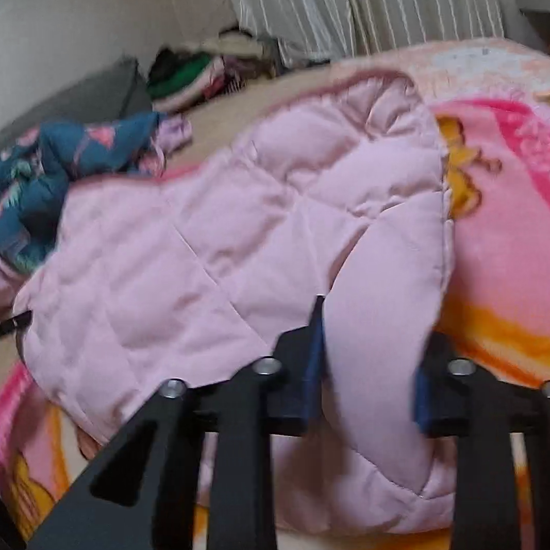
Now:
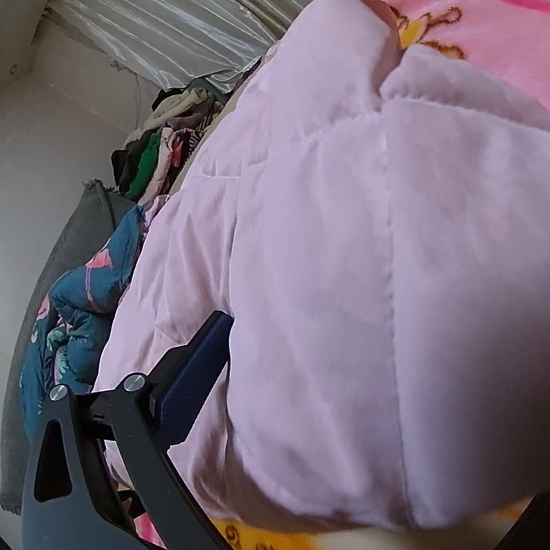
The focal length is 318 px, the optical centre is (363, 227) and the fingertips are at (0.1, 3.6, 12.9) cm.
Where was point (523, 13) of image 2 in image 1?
[538, 201]
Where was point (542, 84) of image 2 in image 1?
[509, 253]
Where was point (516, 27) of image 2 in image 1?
[526, 206]
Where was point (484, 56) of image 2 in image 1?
[492, 212]
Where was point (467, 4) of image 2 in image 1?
[510, 165]
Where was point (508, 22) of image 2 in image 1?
[524, 199]
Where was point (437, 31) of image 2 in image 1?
[477, 170]
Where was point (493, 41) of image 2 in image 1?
[505, 206]
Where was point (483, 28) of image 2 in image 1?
[506, 192]
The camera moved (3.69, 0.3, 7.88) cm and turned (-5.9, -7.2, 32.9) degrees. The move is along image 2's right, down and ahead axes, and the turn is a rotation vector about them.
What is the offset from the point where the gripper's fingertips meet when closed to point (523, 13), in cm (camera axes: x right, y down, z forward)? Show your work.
Match in image 1: (538, 201)
Lens distortion: too large to triangulate
Depth by eye ~ 16.7 cm
Right of the camera ~ 11.5 cm
Down from the camera ~ -15.4 cm
From the fingertips = (right, down, depth) - fingertips = (11.5, -15.4, 16.7) - (0.1, 3.6, 12.9) = (11.4, -19.0, 3.8) cm
Is that point where the fingertips would close? no
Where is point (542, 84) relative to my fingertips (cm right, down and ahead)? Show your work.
Match in image 1: (509, 253)
Lens distortion: too large to triangulate
Depth by eye ~ 13.8 cm
Right of the camera ~ 9.6 cm
Down from the camera ~ -7.7 cm
From the fingertips = (right, down, depth) - fingertips = (9.6, -7.7, 13.8) - (0.1, 3.6, 12.9) = (9.5, -11.3, 0.9) cm
Is that point where the fingertips would close? no
